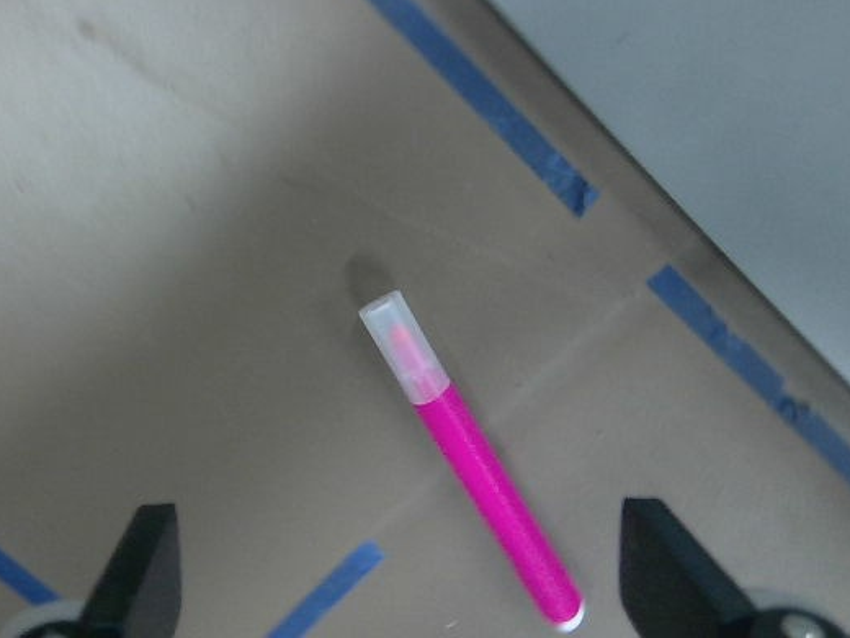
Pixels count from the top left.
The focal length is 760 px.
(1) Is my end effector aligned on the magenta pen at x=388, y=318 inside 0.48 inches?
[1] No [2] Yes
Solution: [1]
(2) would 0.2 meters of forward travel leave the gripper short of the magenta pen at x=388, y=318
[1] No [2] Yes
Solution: [1]
